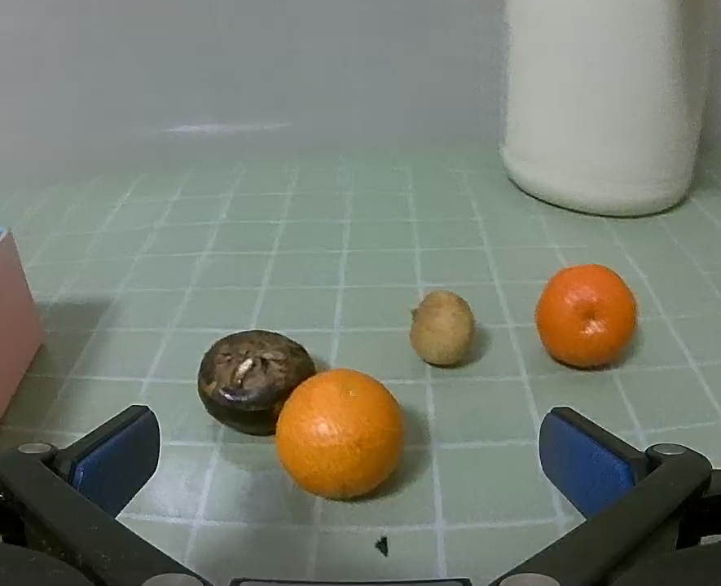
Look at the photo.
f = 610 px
Camera-to-large orange seen at x=340, y=433 range? 160 mm
How far off is the spot at x=174, y=219 from whoever took this picture? 342 mm
Is it the spot at x=559, y=184 or the dark brown fruit seen at x=255, y=381 that's farther from the camera? the spot at x=559, y=184
Where along the depth axis is the small tan fruit seen at x=440, y=328, counting from the camera? 213 mm
Where along the depth axis is the spot at x=519, y=476, counting from the camera? 179 mm
